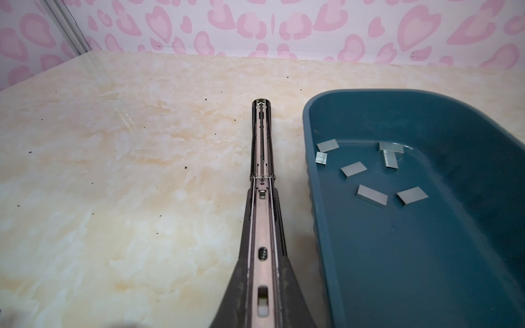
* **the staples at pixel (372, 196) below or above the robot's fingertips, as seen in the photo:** Above
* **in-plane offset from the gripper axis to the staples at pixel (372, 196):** Right: 113 mm, then down: 22 mm
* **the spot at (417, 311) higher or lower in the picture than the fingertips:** Lower
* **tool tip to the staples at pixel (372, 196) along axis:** 88 mm
